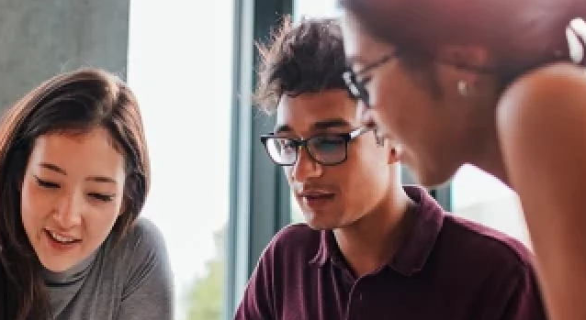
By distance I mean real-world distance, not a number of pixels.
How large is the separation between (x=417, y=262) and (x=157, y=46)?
1.86 meters

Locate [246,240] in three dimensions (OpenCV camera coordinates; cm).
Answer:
(-14, 25, 297)

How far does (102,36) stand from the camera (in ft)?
10.4

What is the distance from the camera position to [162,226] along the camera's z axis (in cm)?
312

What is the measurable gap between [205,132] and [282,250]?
1.42m

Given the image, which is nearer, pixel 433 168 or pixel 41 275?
pixel 433 168

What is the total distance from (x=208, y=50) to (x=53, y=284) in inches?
60.5

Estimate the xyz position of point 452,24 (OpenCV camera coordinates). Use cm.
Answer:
(18, -16, 115)

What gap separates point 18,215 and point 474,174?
95 centimetres

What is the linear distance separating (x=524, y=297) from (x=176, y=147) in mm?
1828

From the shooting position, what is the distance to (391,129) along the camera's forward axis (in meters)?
1.23

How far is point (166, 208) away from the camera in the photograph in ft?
10.4

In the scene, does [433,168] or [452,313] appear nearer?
[433,168]

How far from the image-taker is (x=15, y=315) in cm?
178

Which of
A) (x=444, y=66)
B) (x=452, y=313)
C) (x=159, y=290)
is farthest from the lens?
(x=159, y=290)

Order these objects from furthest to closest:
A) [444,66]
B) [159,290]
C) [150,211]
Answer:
[150,211], [159,290], [444,66]

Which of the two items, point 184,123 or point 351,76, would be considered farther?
point 184,123

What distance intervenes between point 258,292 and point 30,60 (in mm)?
1571

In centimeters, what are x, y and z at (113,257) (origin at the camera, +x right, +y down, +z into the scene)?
(-36, 19, 192)

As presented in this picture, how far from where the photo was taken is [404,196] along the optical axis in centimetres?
176

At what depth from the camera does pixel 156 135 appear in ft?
10.5

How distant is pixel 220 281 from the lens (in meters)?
3.15

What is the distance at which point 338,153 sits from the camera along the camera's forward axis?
5.50 ft
